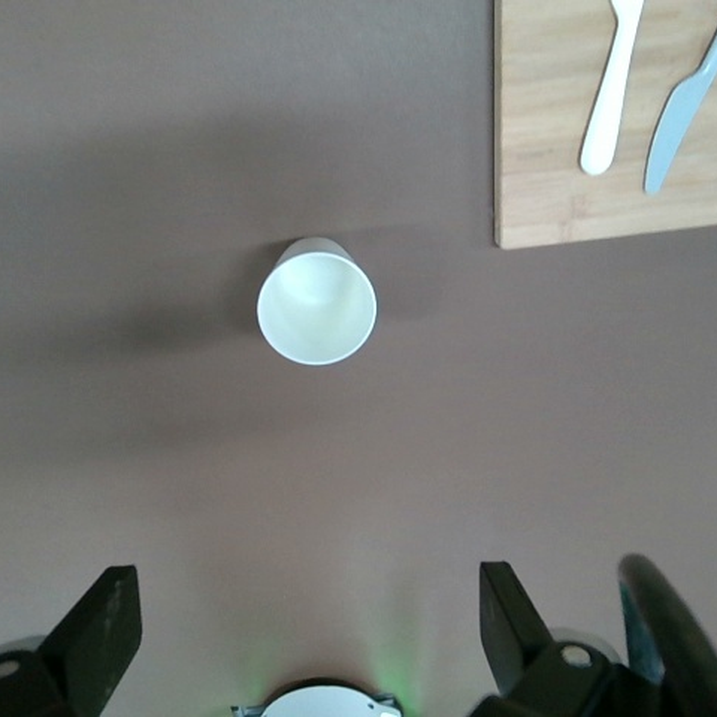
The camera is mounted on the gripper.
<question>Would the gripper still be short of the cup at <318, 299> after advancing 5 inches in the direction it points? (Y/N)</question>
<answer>Y</answer>
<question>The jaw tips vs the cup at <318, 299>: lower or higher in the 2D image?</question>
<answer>lower</answer>
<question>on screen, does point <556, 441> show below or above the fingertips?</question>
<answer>above</answer>
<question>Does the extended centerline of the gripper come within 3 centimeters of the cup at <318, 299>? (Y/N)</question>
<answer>N</answer>
